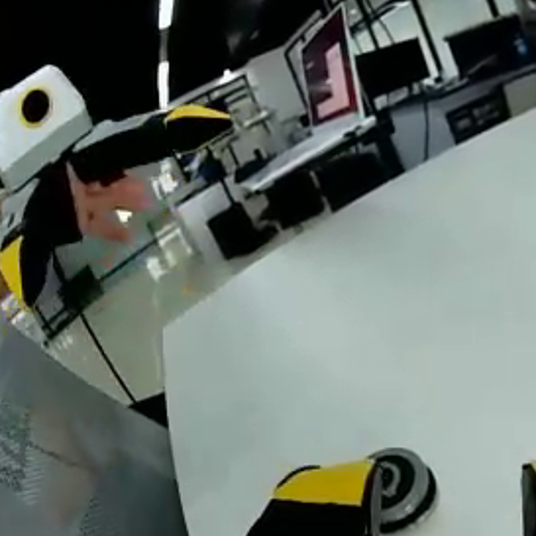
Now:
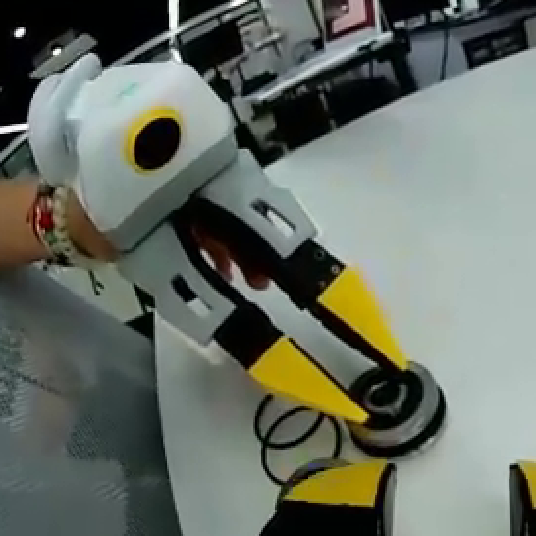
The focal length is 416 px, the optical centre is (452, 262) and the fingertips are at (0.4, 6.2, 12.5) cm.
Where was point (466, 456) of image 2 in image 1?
[458, 524]
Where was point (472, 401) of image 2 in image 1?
[463, 466]
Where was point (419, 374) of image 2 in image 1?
[409, 458]
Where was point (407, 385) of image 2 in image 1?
[399, 469]
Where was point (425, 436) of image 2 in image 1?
[419, 512]
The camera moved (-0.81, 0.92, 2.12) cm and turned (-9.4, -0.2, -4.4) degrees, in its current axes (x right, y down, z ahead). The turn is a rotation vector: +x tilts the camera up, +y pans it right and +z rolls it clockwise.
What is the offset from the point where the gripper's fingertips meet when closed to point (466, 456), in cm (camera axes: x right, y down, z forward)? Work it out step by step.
In image 1: (458, 524)
Lens distortion: too large to triangulate
Estimated depth ≈ 15.3 cm
Right of the camera ≈ 0.5 cm
Down from the camera ≈ 7.7 cm
From the fingertips = (right, down, depth) - fingertips = (0.5, 7.7, 15.3) - (0.4, 6.2, 12.5) = (0.1, 1.5, 2.8) cm
Is that point where the fingertips would close? no
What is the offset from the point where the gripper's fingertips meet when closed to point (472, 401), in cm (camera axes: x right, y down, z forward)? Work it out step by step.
In image 1: (463, 466)
Lens distortion: significant, but it mostly cancels in the depth
With the camera's turn undone = (463, 466) rotated by (9.4, 0.2, 4.4) degrees = (452, 387)
Disparity in x = 452 - 472 = -20 px
Pixels from centre = 452 - 452 = 0 px
Depth = (focal length × move right - pixels from centre × move ahead) / disparity = (416 × (-0.81) - 0 × 2.12) / (-20) = (-336.96 - 0) / (-20) = -336.96 / (-20) = 16.8 cm
Right of the camera ≈ 0.8 cm
Down from the camera ≈ 5.9 cm
From the fingertips = (right, down, depth) - fingertips = (0.8, 5.9, 16.8) - (0.4, 6.2, 12.5) = (0.4, -0.3, 4.3) cm
Is that point where the fingertips would close? no
